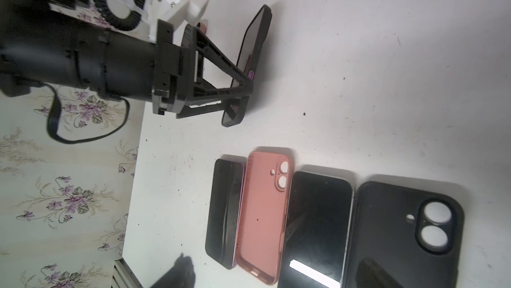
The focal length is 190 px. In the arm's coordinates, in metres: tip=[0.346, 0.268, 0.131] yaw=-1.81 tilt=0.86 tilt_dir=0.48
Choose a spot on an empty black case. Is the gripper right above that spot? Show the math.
Empty black case: at (406, 240)
Going straight down, the gripper lands at: (343, 228)
Error right in the image ≈ 0.049 m
Error up in the image ≈ -0.004 m
Image right, in the arm's axes = (cos(yaw), sin(yaw)) = (cos(-1.81), sin(-1.81)) = (-0.237, -0.972)
Image up, in the arm's axes = (-sin(yaw), cos(yaw)) = (0.972, -0.237)
Move = error right × image right + error up × image up = 0.049 × (-0.237, -0.972) + (-0.004) × (0.972, -0.237) = (-0.016, -0.047) m
New position = tip + move = (0.346, 0.268) + (-0.016, -0.047) = (0.330, 0.221) m
Distance to move = √((-0.016)² + (-0.047)²) = 0.050 m
Lined up (within 0.02 m)? 0.050 ≥ 0.02, so no
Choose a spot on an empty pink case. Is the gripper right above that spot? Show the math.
Empty pink case: at (265, 216)
Going straight down, the gripper lands at: (343, 228)
Error right in the image ≈ -0.104 m
Error up in the image ≈ 0.000 m
Image right, in the arm's axes = (cos(yaw), sin(yaw)) = (cos(-1.81), sin(-1.81)) = (-0.237, -0.972)
Image up, in the arm's axes = (-sin(yaw), cos(yaw)) = (0.972, -0.237)
Move = error right × image right + error up × image up = -0.104 × (-0.237, -0.972) + 0.000 × (0.972, -0.237) = (0.025, 0.101) m
New position = tip + move = (0.346, 0.268) + (0.025, 0.101) = (0.371, 0.369) m
Distance to move = √(0.025² + 0.101²) = 0.104 m
Lined up (within 0.02 m)? 0.104 ≥ 0.02, so no
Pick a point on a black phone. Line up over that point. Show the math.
Black phone: at (224, 214)
Going straight down, the gripper lands at: (343, 228)
Error right in the image ≈ -0.179 m
Error up in the image ≈ 0.000 m
Image right, in the arm's axes = (cos(yaw), sin(yaw)) = (cos(-1.81), sin(-1.81)) = (-0.237, -0.972)
Image up, in the arm's axes = (-sin(yaw), cos(yaw)) = (0.972, -0.237)
Move = error right × image right + error up × image up = -0.179 × (-0.237, -0.972) + 0.000 × (0.972, -0.237) = (0.042, 0.174) m
New position = tip + move = (0.346, 0.268) + (0.042, 0.174) = (0.388, 0.442) m
Distance to move = √(0.042² + 0.174²) = 0.179 m
Lined up already (within 0.02 m)? 0.179 ≥ 0.02, so no
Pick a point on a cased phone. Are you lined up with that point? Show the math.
Cased phone: at (257, 40)
Going straight down, the gripper lands at: (343, 228)
Error right in the image ≈ -0.093 m
Error up in the image ≈ 0.216 m
Image right, in the arm's axes = (cos(yaw), sin(yaw)) = (cos(-1.81), sin(-1.81)) = (-0.237, -0.972)
Image up, in the arm's axes = (-sin(yaw), cos(yaw)) = (0.972, -0.237)
Move = error right × image right + error up × image up = -0.093 × (-0.237, -0.972) + 0.216 × (0.972, -0.237) = (0.232, 0.039) m
New position = tip + move = (0.346, 0.268) + (0.232, 0.039) = (0.578, 0.307) m
Distance to move = √(0.232² + 0.039²) = 0.235 m
Lined up (within 0.02 m)? 0.235 ≥ 0.02, so no
